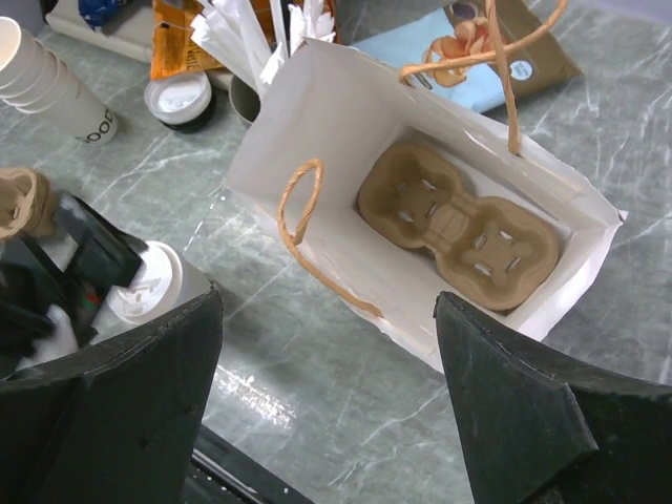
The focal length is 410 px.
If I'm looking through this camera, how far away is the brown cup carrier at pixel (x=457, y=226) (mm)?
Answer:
442 millimetres
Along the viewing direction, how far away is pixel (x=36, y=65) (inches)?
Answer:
19.4 inches
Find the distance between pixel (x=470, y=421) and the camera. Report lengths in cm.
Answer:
11.0 centimetres
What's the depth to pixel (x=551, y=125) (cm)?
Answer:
50.9 centimetres
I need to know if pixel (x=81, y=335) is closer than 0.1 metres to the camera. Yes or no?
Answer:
No
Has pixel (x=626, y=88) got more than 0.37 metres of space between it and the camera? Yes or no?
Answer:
Yes
